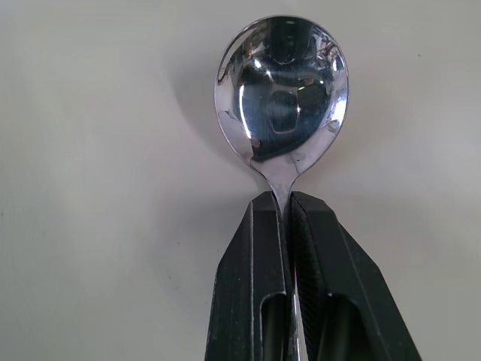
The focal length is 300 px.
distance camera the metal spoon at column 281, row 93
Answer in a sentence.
The distance between the lens and the metal spoon at column 281, row 93 is 0.097 metres.
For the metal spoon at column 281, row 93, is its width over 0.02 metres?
yes
